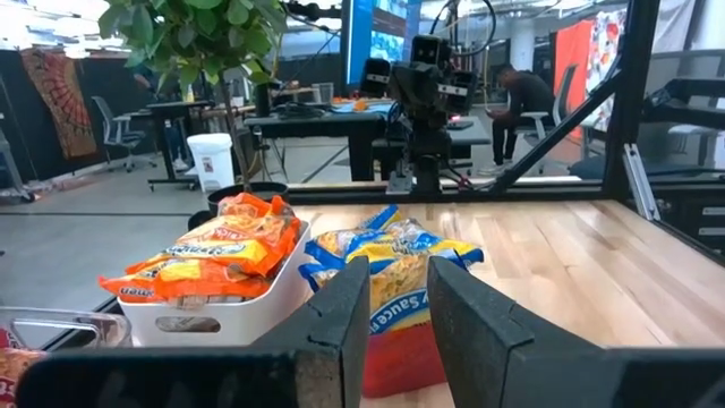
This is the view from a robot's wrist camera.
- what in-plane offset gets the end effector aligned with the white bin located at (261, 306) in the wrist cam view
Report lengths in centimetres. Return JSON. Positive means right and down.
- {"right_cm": -9.9, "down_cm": 12.9}
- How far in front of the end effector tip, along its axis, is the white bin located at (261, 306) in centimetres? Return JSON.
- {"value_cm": 16.6}
